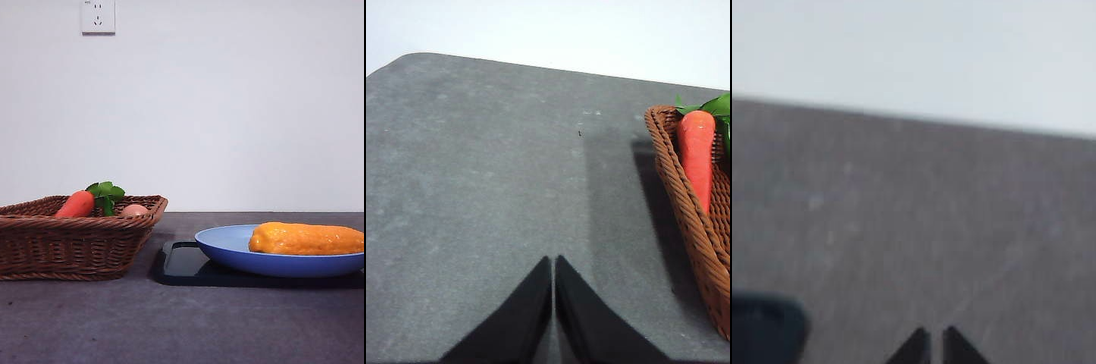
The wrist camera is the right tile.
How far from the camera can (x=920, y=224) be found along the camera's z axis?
46.9 centimetres

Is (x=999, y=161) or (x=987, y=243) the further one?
(x=999, y=161)

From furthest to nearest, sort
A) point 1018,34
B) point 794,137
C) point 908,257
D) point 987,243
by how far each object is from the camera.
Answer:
1. point 1018,34
2. point 794,137
3. point 987,243
4. point 908,257

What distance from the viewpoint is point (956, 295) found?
38.2cm

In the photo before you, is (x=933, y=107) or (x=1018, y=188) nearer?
(x=1018, y=188)

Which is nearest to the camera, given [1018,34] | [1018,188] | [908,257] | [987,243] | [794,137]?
[908,257]

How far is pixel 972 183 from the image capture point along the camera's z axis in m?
0.560

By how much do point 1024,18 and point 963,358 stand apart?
63.4 cm

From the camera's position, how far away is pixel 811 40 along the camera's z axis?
2.303 ft

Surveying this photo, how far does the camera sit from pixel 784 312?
33.7 cm

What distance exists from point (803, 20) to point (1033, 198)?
35.9 centimetres

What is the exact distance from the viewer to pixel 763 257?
0.402 metres

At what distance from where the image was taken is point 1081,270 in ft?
1.409

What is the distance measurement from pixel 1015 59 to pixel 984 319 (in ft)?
1.391

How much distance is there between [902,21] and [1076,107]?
9.65 inches

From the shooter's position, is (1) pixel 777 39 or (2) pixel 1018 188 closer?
(2) pixel 1018 188

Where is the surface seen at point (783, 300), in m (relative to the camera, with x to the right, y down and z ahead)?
(-0.081, 0.073, 0.348)

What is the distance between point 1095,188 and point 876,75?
1.007ft

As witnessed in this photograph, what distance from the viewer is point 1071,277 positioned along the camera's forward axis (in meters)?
0.417

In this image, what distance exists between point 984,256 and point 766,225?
0.567 feet

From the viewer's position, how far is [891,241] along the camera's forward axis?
439 millimetres

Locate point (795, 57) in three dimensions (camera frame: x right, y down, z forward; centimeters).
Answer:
(-14.6, -15.4, 71.1)

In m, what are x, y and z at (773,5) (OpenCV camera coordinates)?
(-0.167, -0.210, 0.687)
